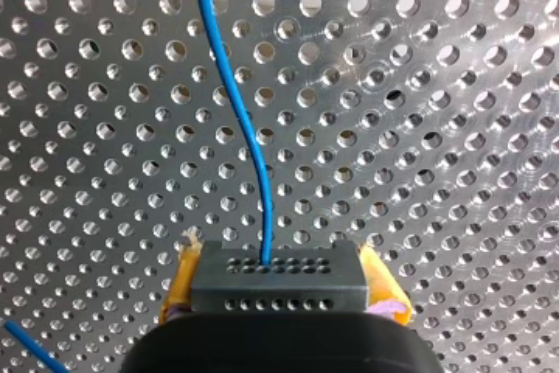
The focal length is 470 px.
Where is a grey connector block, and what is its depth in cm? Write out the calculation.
Location: (311, 282)
Edges: (194, 276), (364, 276)
Size in pixels = 364 − 194 = 170 px
Actual size ≈ 4.3 cm
Depth = focal length × actual size ÷ size in pixels = 470 × 4.3 ÷ 170 = 11.9 cm
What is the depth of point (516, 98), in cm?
21.3
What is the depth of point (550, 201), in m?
0.24
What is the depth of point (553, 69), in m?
0.20
